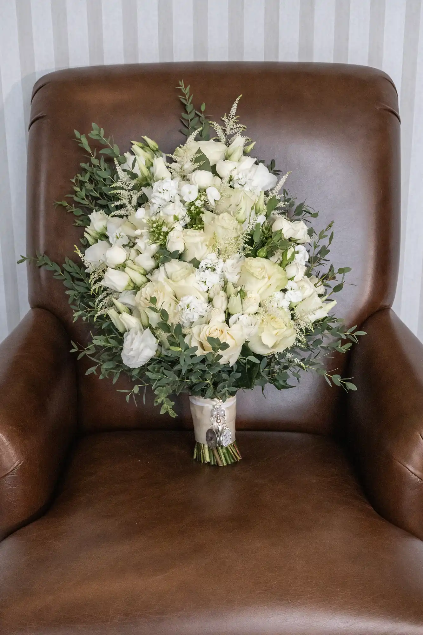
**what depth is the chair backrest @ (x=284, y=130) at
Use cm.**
138.9 centimetres

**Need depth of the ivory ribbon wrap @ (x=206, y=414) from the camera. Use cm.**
123.8 centimetres

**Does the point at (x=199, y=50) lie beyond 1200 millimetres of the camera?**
yep

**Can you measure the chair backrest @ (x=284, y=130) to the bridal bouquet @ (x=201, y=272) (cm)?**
38.0 centimetres

